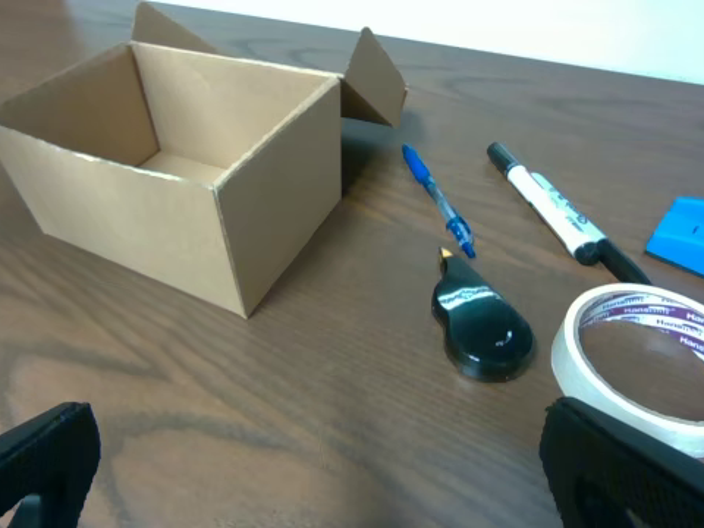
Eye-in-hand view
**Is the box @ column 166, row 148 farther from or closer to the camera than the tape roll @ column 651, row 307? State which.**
farther

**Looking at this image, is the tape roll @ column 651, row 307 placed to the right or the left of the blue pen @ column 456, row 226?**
right

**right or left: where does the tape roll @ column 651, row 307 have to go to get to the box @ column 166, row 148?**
left

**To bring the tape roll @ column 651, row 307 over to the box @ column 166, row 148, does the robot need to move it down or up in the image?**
up

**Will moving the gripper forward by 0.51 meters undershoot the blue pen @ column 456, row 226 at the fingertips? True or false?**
false

